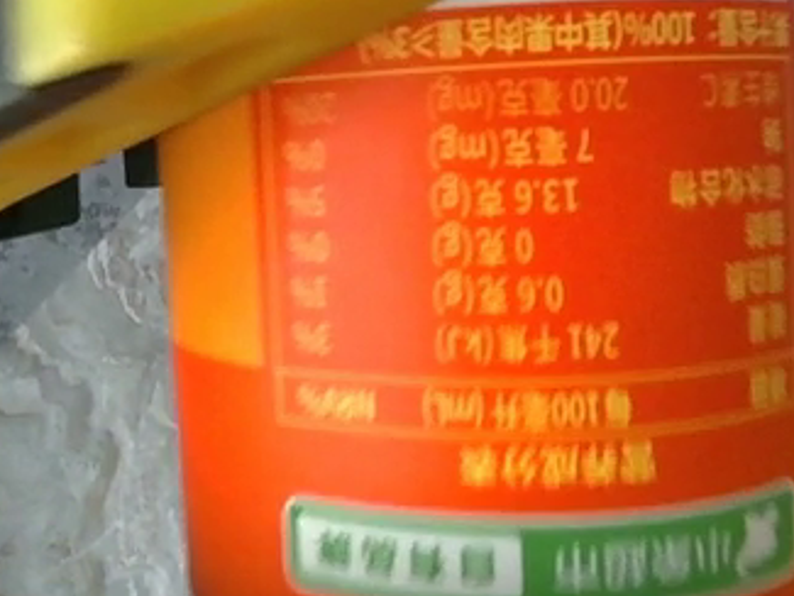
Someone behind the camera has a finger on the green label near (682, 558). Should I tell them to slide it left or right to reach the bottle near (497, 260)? left
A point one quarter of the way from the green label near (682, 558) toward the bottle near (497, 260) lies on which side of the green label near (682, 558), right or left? left
